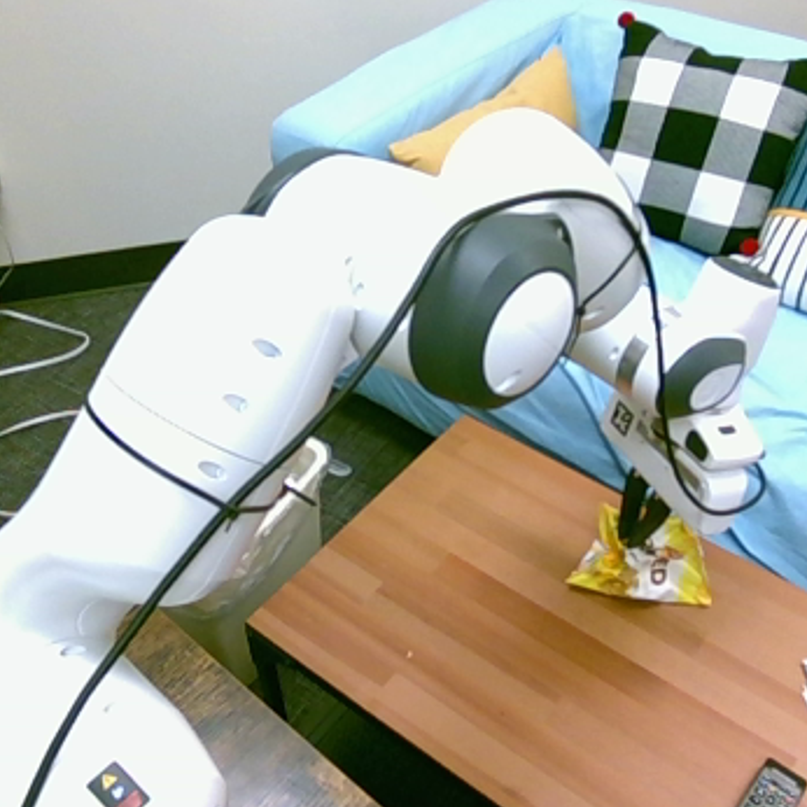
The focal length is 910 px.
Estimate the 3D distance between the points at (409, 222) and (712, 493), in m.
0.535
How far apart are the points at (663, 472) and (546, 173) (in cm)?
51.2
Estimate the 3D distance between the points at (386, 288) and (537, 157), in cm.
13.2
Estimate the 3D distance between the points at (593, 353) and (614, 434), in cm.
21.4
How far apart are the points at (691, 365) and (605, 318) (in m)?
0.185
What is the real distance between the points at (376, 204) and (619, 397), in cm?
59.7
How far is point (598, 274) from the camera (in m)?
0.579
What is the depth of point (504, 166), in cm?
53.0
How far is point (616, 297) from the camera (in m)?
0.619
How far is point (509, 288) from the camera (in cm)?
44.7
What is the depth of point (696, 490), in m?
0.918
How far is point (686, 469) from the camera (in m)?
0.931
